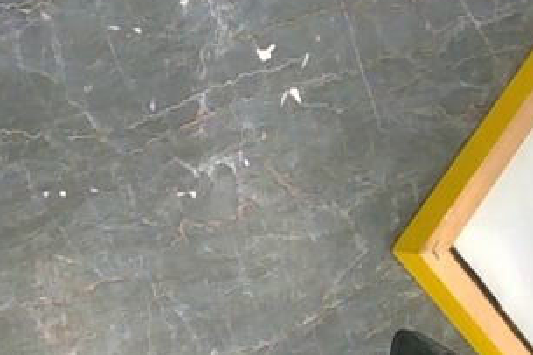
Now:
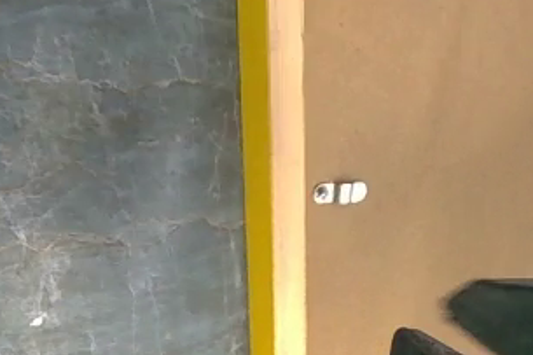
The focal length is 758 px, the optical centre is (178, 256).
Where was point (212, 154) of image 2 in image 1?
[143, 330]
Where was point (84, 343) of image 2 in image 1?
out of view
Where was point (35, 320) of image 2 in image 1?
out of view
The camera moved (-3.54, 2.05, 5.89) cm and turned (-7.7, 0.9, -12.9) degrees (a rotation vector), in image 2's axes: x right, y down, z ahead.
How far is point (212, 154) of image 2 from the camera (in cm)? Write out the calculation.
Match in image 1: (143, 330)
Lens distortion: small
Without the rotation = (143, 330) rotated by (7.7, -0.9, 12.9) degrees = (127, 218)
Disparity in x = 127 - 212 = -85 px
Pixels from centre = 127 - 178 = -51 px
Depth = (focal length × move right - pixels from centre × move ahead) / disparity = (758 × (-3.54) - (-51) × 5.89) / (-85) = (-2683.32 - (-300.39)) / (-85) = -2382.93 / (-85) = 28.0 cm
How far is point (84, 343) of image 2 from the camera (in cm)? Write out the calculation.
Match in image 1: out of view, so can't triangulate
Estimated depth ≈ 28.2 cm
